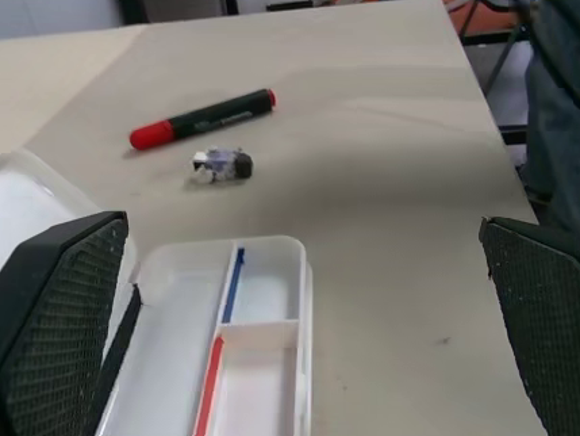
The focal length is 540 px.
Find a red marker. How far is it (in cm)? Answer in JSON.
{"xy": [260, 102], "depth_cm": 45.0}
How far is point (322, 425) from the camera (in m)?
0.205
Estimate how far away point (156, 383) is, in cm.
22.6
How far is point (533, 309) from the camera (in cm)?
8.4
